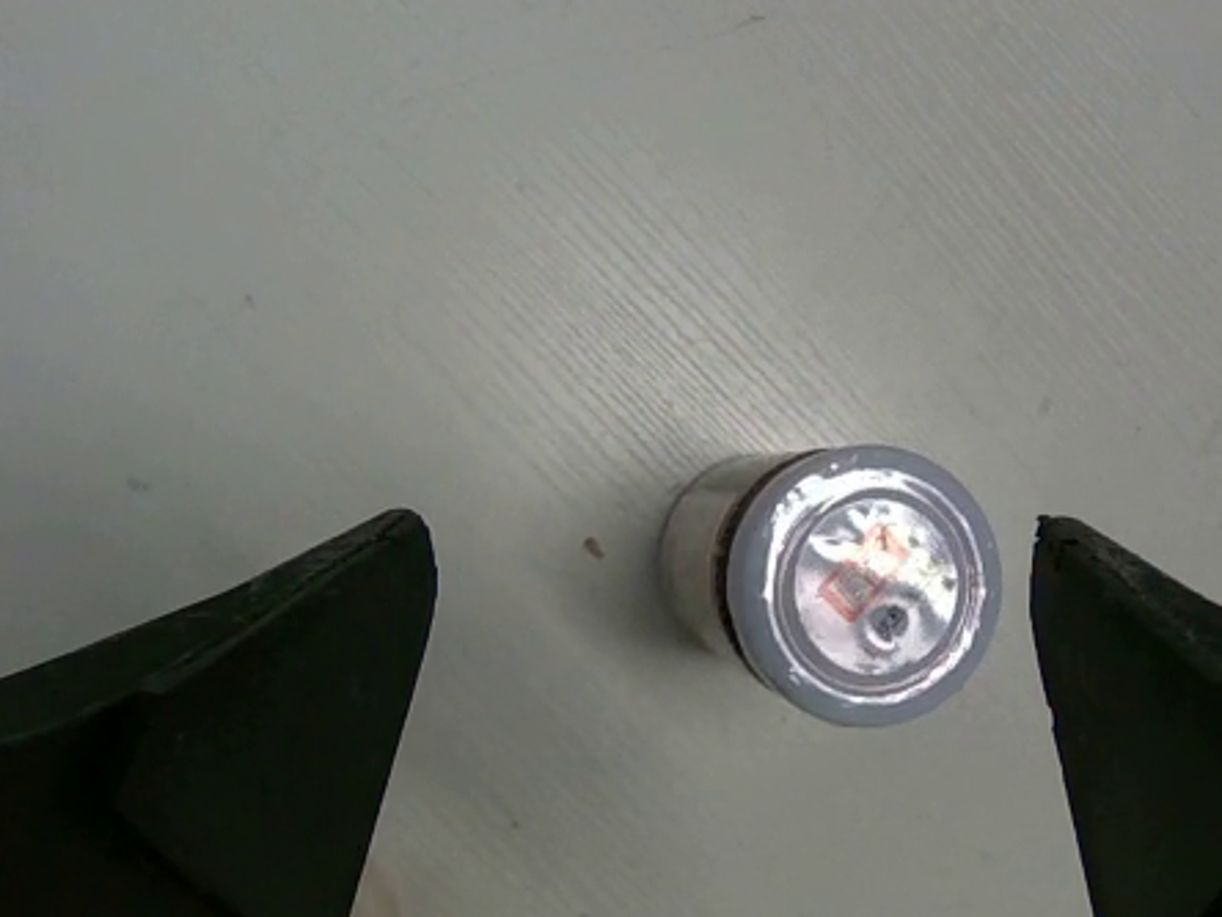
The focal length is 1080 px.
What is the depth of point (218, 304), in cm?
28.8
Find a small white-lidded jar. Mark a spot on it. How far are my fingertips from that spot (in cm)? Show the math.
Where the fingertips would meet: at (727, 537), depth ≈ 14.9 cm
Small white-lidded jar: at (838, 568), depth ≈ 23.1 cm
Forward = object depth - fingertip depth = 23.1 - 14.9 = 8.2 cm
Right of the fingertips ≈ 2.1 cm
Down from the fingertips ≈ 1.6 cm
Total distance = sqrt(forward^2 + right^2 + down^2) = sqrt(8.2^2 + 2.1^2 + 1.6^2) = 8.6 cm
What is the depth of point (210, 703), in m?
0.093
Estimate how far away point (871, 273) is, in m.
0.339
